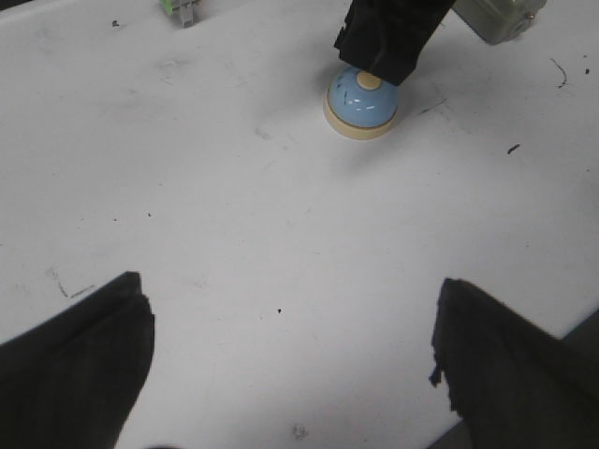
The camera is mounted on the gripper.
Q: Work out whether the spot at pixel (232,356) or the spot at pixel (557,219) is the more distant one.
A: The spot at pixel (557,219) is the farther one.
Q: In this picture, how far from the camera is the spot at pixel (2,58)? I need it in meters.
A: Depth: 0.394 m.
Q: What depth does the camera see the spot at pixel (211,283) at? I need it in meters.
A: 0.329 m, roughly.
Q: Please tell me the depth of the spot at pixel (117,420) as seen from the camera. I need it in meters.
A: Close to 0.092 m.
